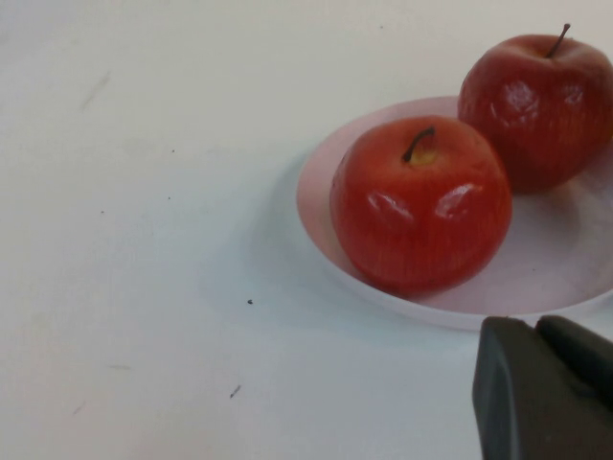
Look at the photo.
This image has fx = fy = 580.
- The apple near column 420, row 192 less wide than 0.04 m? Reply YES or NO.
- NO
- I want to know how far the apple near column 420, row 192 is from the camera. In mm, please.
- Around 226 mm
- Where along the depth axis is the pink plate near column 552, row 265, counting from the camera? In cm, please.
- Around 28.6 cm
